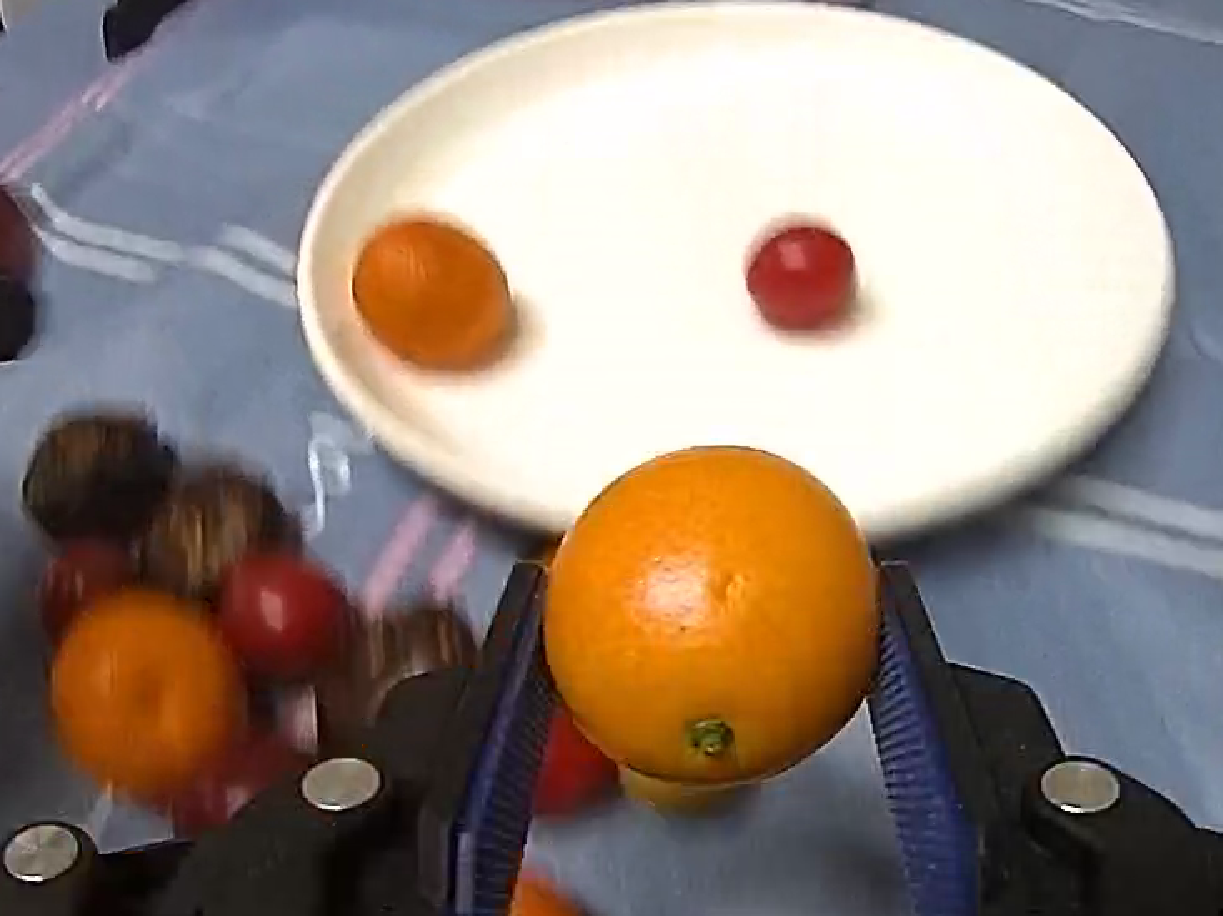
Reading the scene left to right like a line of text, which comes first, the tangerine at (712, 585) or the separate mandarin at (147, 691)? The separate mandarin.
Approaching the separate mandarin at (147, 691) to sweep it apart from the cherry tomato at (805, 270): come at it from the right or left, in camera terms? Right.
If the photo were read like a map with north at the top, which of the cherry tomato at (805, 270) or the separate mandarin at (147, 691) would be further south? The separate mandarin.
